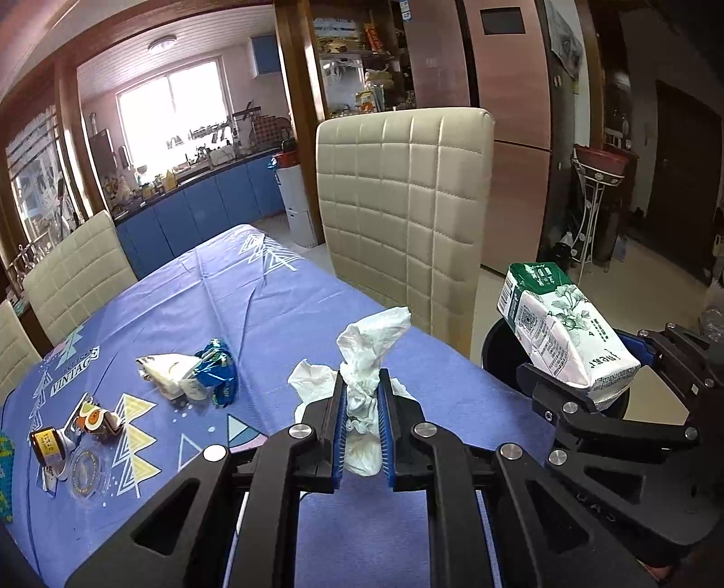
**Locate the tablecloth with one point.**
(x=254, y=312)

**Hey, which is nearer the camera, the spot at (x=302, y=439) or the spot at (x=178, y=400)?**
The spot at (x=302, y=439).

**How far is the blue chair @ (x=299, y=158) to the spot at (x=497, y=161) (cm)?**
This image doesn't seem to have a blue chair in it.

